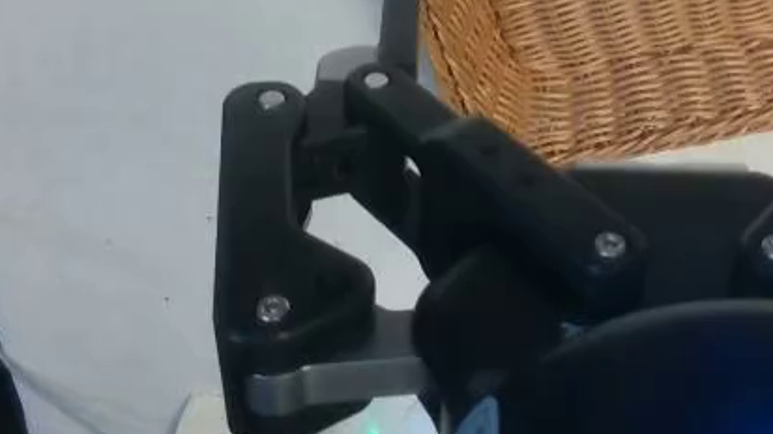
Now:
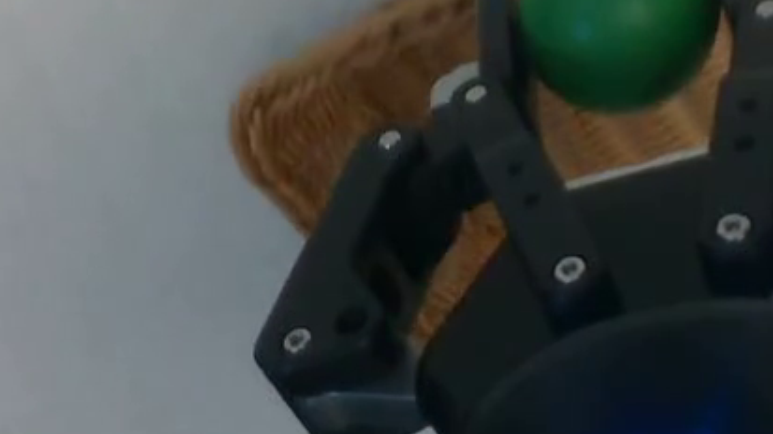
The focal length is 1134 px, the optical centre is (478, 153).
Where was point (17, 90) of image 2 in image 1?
out of view
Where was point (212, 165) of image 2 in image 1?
out of view
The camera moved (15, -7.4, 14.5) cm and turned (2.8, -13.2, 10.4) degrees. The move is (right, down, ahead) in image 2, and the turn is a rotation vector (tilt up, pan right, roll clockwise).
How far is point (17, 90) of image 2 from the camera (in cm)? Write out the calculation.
Same point in image 1: out of view, so can't triangulate
Depth by eye ~ 45.0 cm
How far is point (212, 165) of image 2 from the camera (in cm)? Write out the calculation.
Same point in image 1: out of view, so can't triangulate
Depth by eye ~ 47.1 cm
